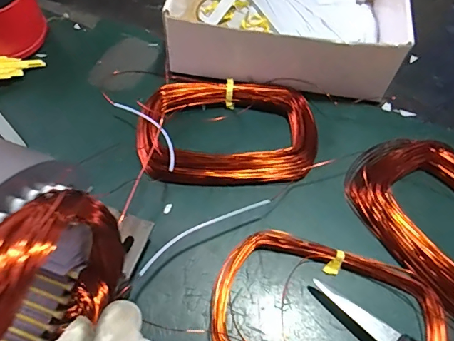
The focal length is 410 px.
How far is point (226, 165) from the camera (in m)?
0.396
